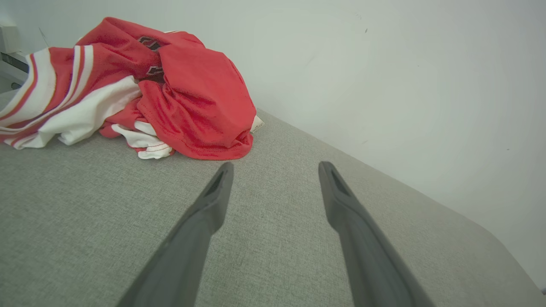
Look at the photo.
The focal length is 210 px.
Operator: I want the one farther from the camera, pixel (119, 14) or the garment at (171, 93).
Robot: Pixel (119, 14) is farther.
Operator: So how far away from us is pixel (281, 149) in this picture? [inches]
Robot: About 13.9 inches.
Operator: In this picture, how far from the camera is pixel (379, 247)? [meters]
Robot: I'd say 0.065 meters.
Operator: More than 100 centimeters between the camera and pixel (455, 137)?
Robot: no
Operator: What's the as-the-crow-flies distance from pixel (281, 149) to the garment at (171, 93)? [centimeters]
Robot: I get 18.6 centimeters.
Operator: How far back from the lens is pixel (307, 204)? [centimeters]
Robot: The camera is 27.8 centimeters from pixel (307, 204).
